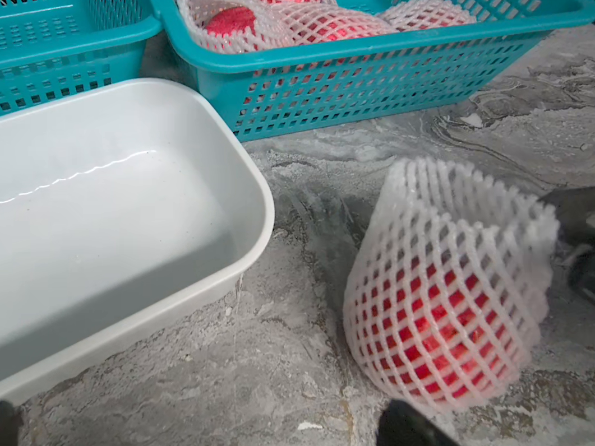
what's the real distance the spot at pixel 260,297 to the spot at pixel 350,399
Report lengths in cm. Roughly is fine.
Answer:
~8 centimetres.
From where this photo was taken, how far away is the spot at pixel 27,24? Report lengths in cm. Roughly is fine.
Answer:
~35 centimetres.
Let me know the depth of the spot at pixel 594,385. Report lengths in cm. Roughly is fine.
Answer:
~30 centimetres.
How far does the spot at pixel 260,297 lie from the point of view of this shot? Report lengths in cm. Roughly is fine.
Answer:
~27 centimetres.
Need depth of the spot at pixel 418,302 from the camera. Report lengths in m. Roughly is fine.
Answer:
~0.20 metres.
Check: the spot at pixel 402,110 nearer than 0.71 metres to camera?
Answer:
Yes.
